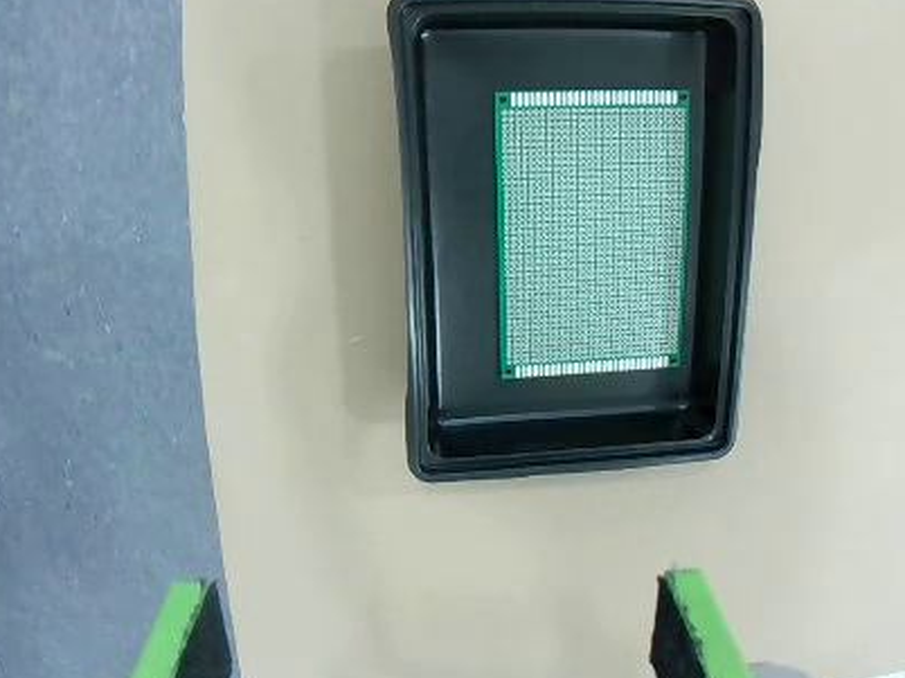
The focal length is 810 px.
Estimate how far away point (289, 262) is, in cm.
32.4
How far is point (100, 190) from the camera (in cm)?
114.0
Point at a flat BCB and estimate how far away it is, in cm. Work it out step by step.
Location: (590, 235)
Endpoints: (593, 91), (593, 372)
Size in the image = 372 − 91 = 281 px
Physical size ≈ 11.8 cm
Distance = focal length × physical size / size in the image = 810 × 11.8 / 281 = 34.0 cm
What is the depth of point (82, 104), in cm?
109.1
